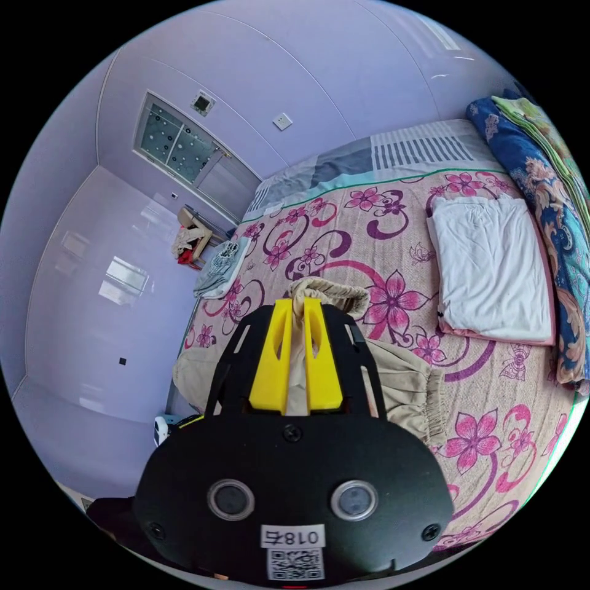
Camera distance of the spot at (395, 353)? approx. 27.3 centimetres
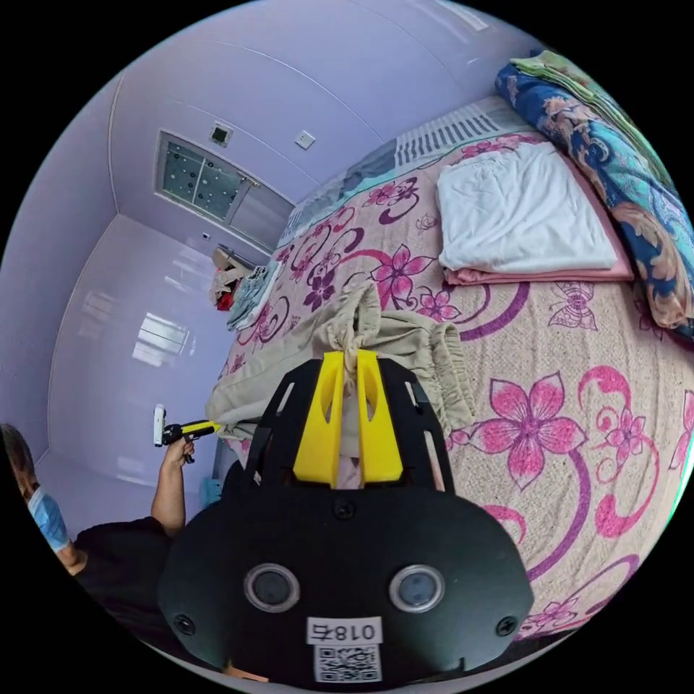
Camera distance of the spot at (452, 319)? approx. 26.2 centimetres
